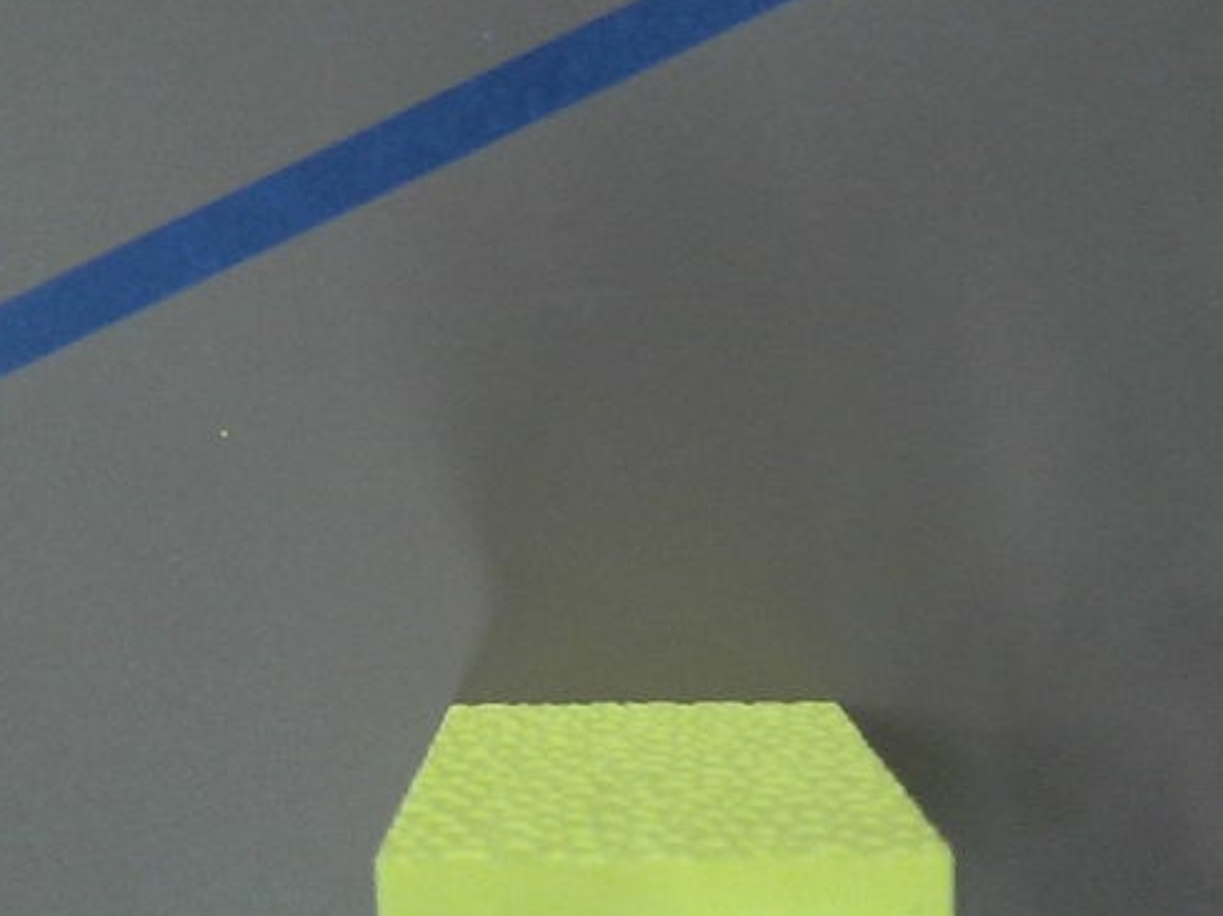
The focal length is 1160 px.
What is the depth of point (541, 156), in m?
0.179
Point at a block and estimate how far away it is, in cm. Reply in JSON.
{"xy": [603, 872], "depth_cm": 12.1}
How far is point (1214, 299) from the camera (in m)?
0.181
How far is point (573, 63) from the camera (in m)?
0.178
